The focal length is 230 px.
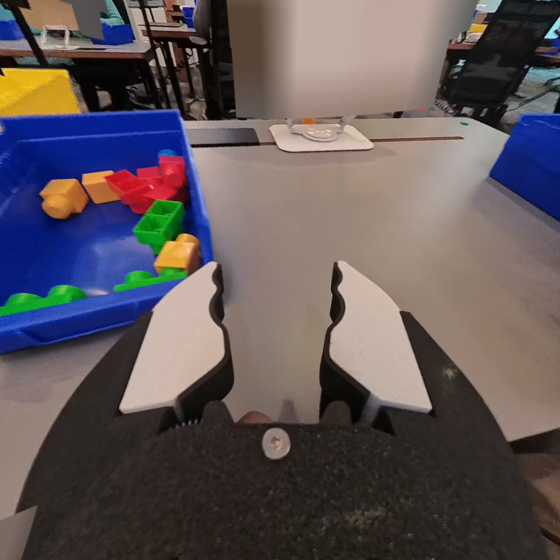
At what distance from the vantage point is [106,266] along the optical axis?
27.2 centimetres

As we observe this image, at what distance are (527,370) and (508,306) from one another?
0.250 ft

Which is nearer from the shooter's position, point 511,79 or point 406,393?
point 406,393

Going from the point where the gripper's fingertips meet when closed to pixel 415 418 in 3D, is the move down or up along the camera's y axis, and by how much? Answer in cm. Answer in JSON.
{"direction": "down", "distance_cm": 4.3}

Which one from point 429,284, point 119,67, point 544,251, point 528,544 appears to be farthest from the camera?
point 119,67

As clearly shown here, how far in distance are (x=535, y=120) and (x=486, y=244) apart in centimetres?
25.0

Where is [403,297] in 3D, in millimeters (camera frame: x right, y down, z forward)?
(139, 20, 264)

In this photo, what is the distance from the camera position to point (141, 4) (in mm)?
1315

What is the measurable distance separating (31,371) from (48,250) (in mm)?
159

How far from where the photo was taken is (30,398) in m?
0.183

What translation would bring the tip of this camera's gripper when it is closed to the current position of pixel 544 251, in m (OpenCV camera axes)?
(0.368, -0.030, 0.183)

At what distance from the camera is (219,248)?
0.303 meters

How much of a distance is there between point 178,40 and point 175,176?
235.6 cm

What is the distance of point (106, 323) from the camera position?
19.4 cm

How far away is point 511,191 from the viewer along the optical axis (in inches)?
17.19

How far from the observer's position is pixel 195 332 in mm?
80

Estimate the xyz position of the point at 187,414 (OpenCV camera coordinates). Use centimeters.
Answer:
(-2.5, 3.7, 6.4)

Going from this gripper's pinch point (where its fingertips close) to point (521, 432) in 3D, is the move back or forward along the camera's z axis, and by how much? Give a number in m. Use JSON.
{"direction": "forward", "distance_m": 0.039}

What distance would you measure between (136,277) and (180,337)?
0.600 ft

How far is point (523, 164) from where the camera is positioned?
0.411m

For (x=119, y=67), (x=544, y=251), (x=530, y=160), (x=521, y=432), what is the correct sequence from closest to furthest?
(x=521, y=432), (x=544, y=251), (x=530, y=160), (x=119, y=67)

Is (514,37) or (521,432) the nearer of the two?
(521,432)

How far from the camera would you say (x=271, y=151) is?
50.9cm

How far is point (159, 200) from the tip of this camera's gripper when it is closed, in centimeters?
22.7

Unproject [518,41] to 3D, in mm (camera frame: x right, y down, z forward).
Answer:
(1905, -1908, 1878)

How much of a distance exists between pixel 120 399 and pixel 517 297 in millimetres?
379
